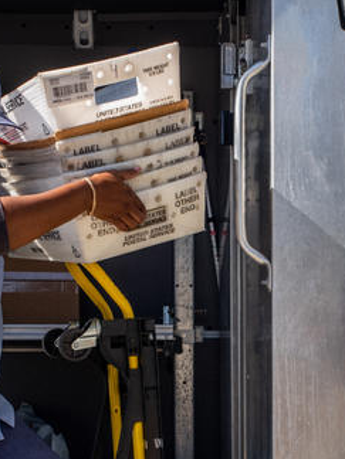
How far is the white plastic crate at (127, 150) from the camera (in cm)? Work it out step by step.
Opposite edges: (62, 167), (194, 136)
Actual size ≈ 34.2 cm
Size in pixels = √((194 − 62)² + (167 − 136)²) = 136 px
Focal length ≈ 780 px
Distance from the camera = focal length × actual size ÷ size in pixels = 780 × 34.2 ÷ 136 = 196.1 cm
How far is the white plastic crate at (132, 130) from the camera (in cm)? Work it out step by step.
Opposite edges: (57, 151), (192, 118)
Actual size ≈ 35.0 cm
Size in pixels = √((192 − 57)² + (151 − 118)²) = 139 px
Distance from the camera = focal length × actual size ÷ size in pixels = 780 × 35.0 ÷ 139 = 196.4 cm
